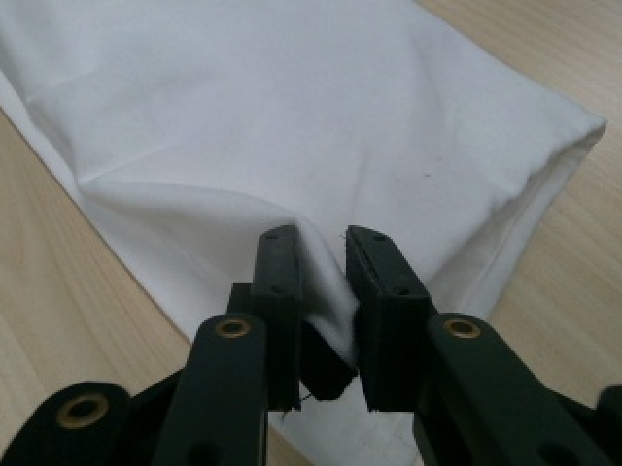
Which is closest to the camera between pixel (331,167) and pixel (383,296)? Format: JSON
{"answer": "pixel (383,296)"}

In three-dimensional space, how far apart are pixel (383,296) and pixel (426,367) (m)? Format: JSON
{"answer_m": 0.014}

Need to know the nearer one: pixel (275,65) or pixel (436,200). Format: JSON
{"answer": "pixel (436,200)"}

Which object, pixel (426,367) or pixel (181,103), has more distance to the camera? Format: JSON
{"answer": "pixel (181,103)"}

Say how far pixel (331,167) is from pixel (436,200). Give it in m. Format: JSON
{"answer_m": 0.042}

What's the depth to pixel (405,181) (m)? Format: JSON
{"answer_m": 0.168}

